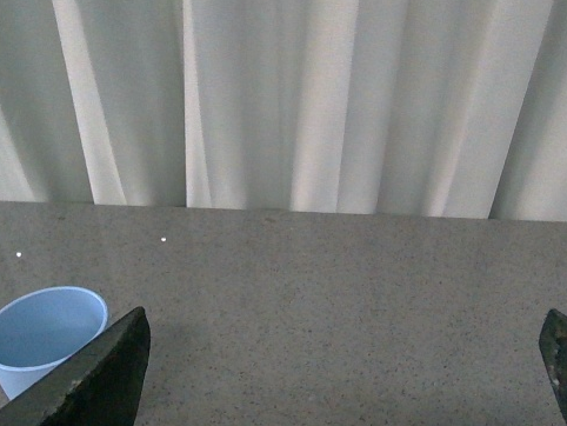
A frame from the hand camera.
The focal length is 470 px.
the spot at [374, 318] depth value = 48.9 cm
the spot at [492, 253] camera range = 60.2 cm
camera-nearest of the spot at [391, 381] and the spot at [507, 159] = the spot at [391, 381]
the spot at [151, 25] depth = 57.9 cm
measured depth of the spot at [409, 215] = 68.6 cm
